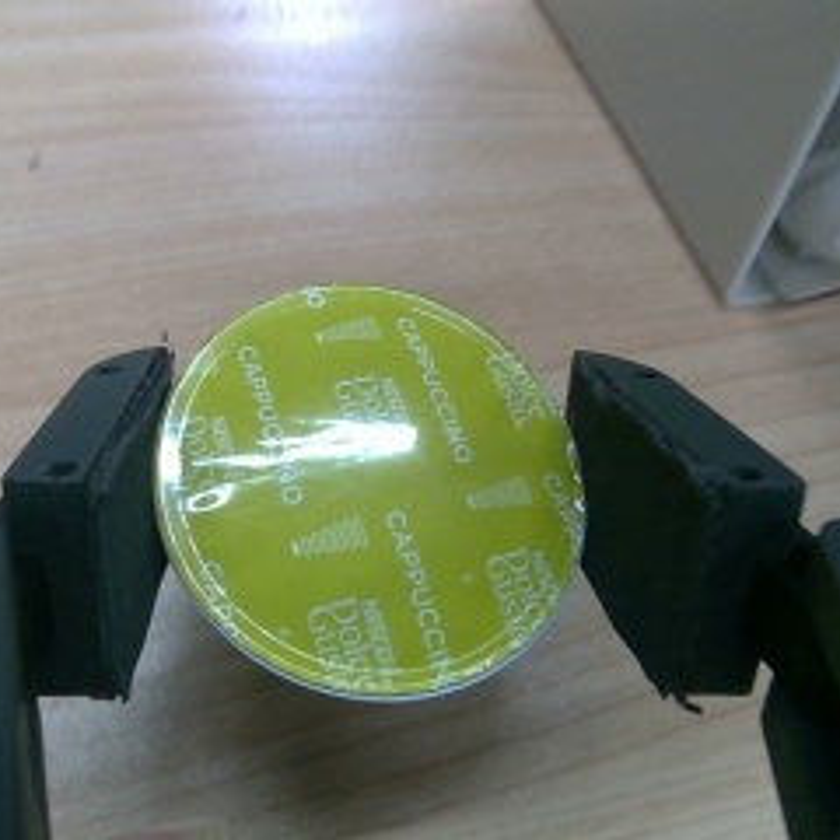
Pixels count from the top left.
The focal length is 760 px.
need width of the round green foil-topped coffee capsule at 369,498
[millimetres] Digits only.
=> 46
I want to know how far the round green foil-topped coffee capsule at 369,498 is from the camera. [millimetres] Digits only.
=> 81
